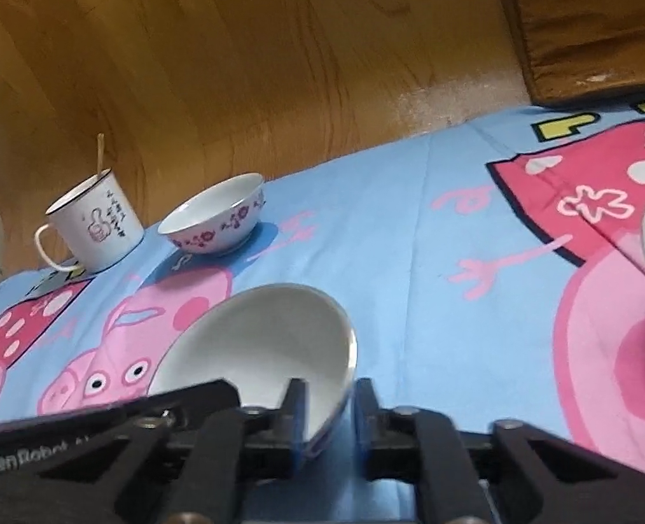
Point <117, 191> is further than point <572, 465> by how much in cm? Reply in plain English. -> Just about 40.8 cm.
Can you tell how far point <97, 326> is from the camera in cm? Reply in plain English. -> It's about 36.0 cm away.
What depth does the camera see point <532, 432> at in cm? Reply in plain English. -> It's roughly 8.4 cm from the lens.
